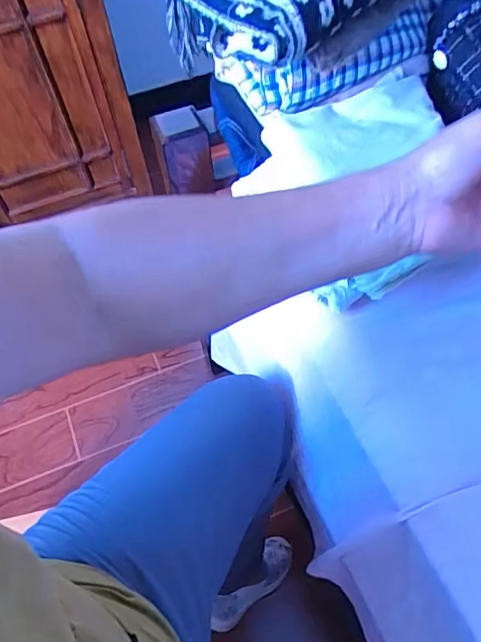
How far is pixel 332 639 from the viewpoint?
2.725ft

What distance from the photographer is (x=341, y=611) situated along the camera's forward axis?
855mm

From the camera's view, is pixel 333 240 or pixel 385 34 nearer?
pixel 333 240

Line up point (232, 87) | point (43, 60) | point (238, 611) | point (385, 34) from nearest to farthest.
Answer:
point (385, 34) < point (232, 87) < point (238, 611) < point (43, 60)

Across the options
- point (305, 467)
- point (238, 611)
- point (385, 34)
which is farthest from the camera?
point (238, 611)

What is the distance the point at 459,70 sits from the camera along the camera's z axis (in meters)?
0.59

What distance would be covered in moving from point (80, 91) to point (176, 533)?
3.948 ft

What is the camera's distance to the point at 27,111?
130.0 centimetres

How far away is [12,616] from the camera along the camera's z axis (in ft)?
0.71

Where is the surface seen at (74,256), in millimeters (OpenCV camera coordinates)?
(-92, -32, 282)

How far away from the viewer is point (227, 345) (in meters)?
0.87

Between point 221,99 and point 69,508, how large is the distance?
1.847ft

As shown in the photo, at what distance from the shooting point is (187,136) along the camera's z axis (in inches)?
29.82

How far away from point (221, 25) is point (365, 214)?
0.30 meters

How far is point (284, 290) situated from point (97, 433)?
37.46 inches

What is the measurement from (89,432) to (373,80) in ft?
3.06

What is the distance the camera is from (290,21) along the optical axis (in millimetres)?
454

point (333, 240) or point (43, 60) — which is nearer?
point (333, 240)

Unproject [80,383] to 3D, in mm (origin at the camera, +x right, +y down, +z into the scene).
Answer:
(-404, 172, 1228)

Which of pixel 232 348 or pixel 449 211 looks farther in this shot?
pixel 232 348

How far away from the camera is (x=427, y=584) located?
444mm

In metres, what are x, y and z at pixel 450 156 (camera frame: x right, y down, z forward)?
(0.124, -0.092, 0.305)

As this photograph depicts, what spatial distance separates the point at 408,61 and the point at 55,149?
1.03 m
